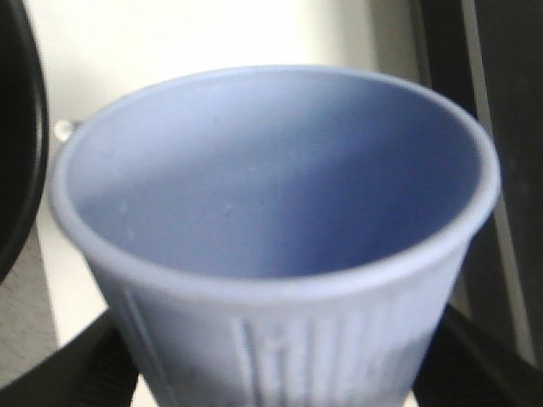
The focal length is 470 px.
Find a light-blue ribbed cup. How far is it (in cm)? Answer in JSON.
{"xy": [272, 222], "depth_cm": 13.0}
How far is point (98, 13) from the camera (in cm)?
36.1
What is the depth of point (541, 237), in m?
0.290
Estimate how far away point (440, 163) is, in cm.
9.5
